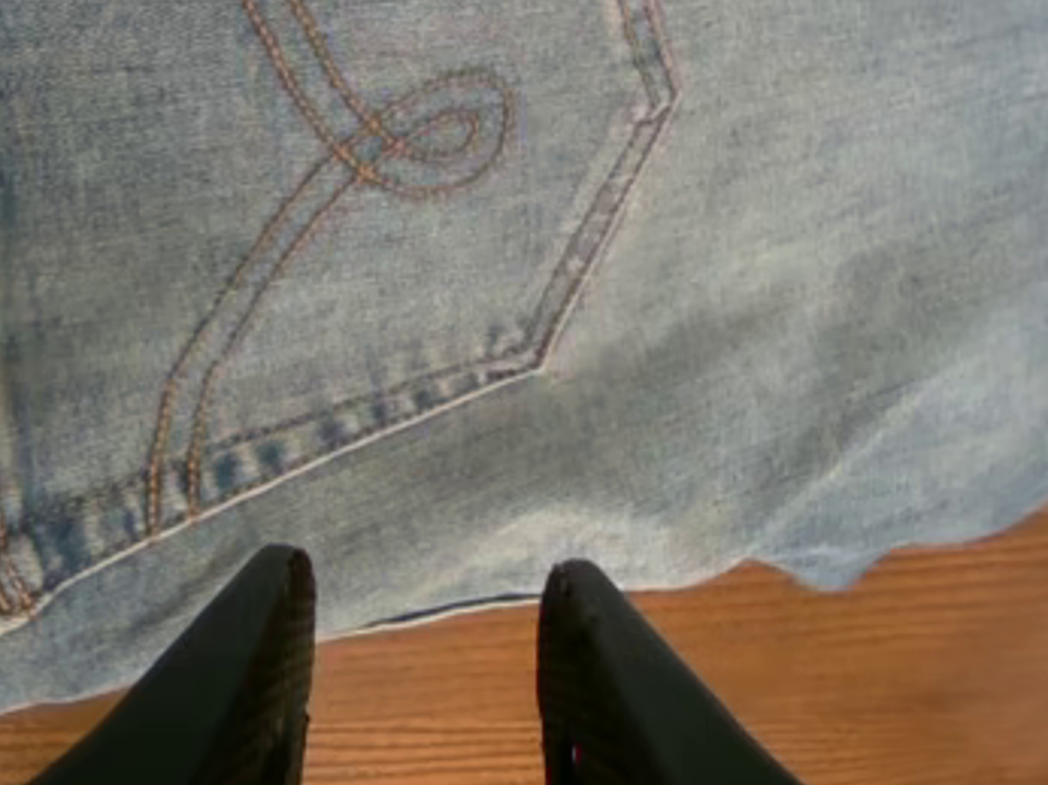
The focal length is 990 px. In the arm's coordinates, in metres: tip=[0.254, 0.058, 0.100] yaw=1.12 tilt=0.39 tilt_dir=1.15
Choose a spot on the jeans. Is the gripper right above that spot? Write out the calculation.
Jeans: at (461, 140)
Where the gripper would land: (206, 185)
Gap right in the image ≈ 0.054 m
Gap up in the image ≈ 0.003 m
Image right, in the arm's axes = (cos(yaw), sin(yaw)) = (cos(1.12), sin(1.12)) = (0.436, 0.900)
Image up, in the arm's axes = (-sin(yaw), cos(yaw)) = (-0.900, 0.436)
Move = gap right × image right + gap up × image up = 0.054 × (0.436, 0.900) + 0.003 × (-0.900, 0.436) = (0.021, 0.050) m
Goal = tip + move = (0.254, 0.058) + (0.021, 0.050) = (0.275, 0.108) m
Distance to move = √(0.021² + 0.050²) = 0.054 m
Lined up (within 0.02 m)? 0.054 ≥ 0.02, so no
